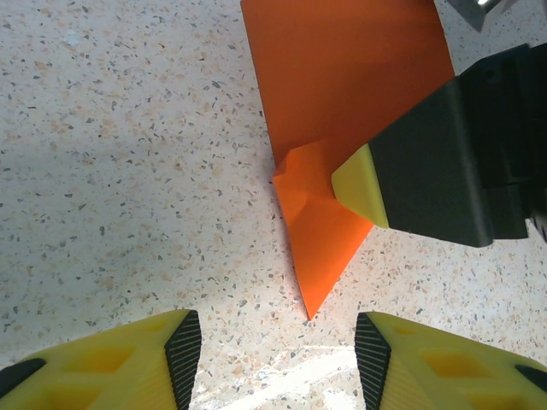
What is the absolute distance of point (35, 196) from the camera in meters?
0.148

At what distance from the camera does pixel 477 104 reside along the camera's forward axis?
0.114m

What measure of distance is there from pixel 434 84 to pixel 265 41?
0.131 m

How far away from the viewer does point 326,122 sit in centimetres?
20.6

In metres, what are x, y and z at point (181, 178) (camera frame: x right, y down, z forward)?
(-0.047, -0.013, 0.171)

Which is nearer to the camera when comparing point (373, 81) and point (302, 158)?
point (302, 158)

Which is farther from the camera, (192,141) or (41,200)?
(192,141)

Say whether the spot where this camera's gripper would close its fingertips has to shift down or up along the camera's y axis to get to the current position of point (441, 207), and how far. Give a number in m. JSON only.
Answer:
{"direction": "up", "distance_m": 0.033}

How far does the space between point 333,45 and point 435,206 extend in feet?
0.463

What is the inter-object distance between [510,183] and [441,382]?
0.278 ft

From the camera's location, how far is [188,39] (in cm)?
18.4

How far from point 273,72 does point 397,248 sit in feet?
0.440

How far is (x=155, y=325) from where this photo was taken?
0.260ft

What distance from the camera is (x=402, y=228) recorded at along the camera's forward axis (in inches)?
5.19

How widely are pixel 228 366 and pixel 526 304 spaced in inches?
8.80

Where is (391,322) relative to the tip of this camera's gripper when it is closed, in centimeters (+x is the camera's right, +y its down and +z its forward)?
(2.7, -0.6, -1.3)

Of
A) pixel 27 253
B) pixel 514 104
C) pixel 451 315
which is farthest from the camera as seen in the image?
pixel 451 315

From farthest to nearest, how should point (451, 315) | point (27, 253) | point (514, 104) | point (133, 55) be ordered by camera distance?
point (451, 315) → point (133, 55) → point (27, 253) → point (514, 104)

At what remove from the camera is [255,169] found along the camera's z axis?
186 millimetres

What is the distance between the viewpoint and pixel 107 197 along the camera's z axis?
0.519 ft

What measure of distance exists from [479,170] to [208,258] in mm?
125

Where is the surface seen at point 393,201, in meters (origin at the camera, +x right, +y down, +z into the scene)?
(0.048, -0.001, 0.132)

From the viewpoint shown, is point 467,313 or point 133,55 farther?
point 467,313

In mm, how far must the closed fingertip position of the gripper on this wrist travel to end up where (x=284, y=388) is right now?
102

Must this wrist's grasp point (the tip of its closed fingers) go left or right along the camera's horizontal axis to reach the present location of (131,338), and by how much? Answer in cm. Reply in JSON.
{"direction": "left", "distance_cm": 3.2}

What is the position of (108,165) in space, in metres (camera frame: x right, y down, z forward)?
(-0.080, -0.019, 0.160)

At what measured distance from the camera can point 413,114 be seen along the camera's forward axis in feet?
0.391
